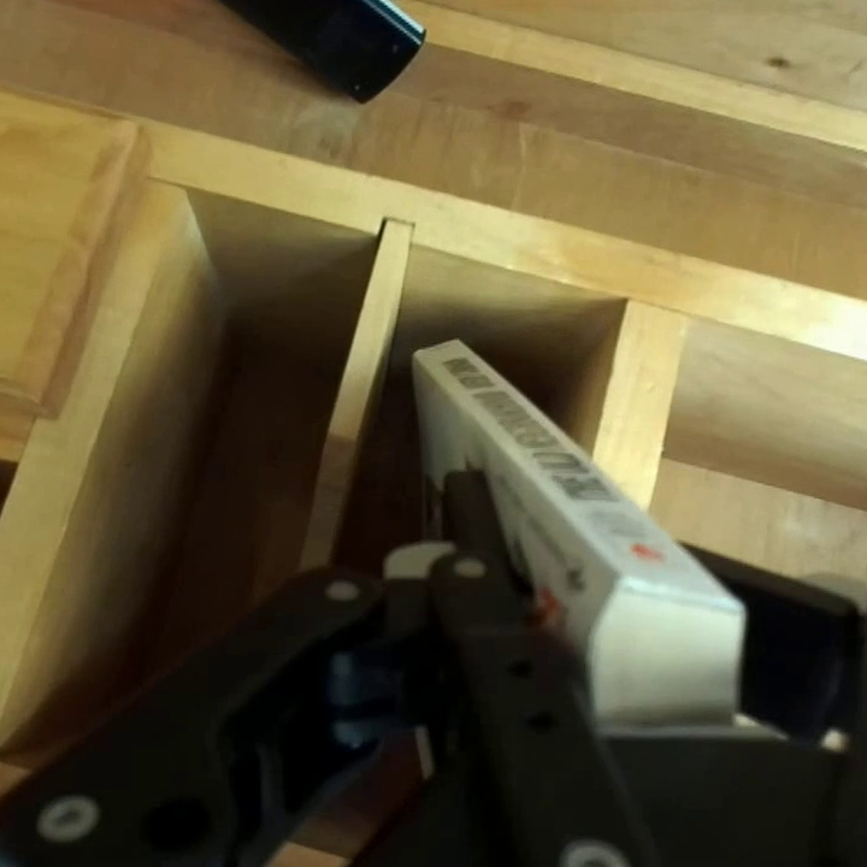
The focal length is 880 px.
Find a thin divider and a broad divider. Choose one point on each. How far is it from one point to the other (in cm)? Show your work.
Thin divider: pixel (364, 375), depth ≈ 24.1 cm
Broad divider: pixel (74, 519), depth ≈ 23.2 cm
Offset across the image ≈ 8.5 cm
Depth offset = 24.1 − 23.2 = 0.9 cm
Total distance = √(offset across the image² + depth offset²) = √(8.5² + 0.9²) = 8.5 cm
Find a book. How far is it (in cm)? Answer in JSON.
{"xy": [562, 470], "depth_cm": 14.8}
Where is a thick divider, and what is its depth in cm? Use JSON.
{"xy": [641, 399], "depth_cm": 24.2}
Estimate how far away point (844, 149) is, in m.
0.38
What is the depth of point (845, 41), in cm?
35.0
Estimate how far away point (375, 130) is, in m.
0.42
